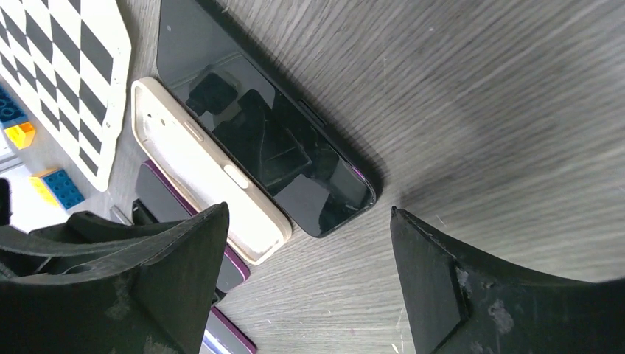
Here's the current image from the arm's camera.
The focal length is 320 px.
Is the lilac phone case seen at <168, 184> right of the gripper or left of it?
Left, as far as I can tell.
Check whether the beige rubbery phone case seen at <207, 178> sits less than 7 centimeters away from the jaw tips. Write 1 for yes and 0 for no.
0
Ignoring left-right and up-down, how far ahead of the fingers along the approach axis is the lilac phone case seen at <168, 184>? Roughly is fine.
The lilac phone case seen at <168, 184>: 10 centimeters.
